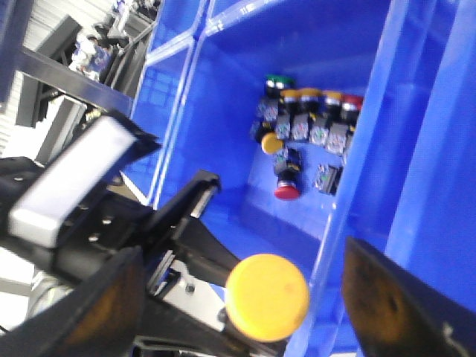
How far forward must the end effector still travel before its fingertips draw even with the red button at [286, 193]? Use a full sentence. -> Ignoring sideways offset, the red button at [286, 193] is ahead of the fingertips along the approach axis by 15.0 in.
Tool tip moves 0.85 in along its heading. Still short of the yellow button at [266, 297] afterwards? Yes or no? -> yes
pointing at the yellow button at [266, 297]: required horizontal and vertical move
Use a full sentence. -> The horizontal and vertical correction to target the yellow button at [266, 297] is 0.4 in right and 1.6 in down.
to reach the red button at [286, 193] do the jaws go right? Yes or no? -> yes
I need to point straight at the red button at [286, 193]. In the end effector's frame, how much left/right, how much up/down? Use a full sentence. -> The alignment correction needed for the red button at [286, 193] in the gripper's own frame is 2.8 in right and 5.7 in down.
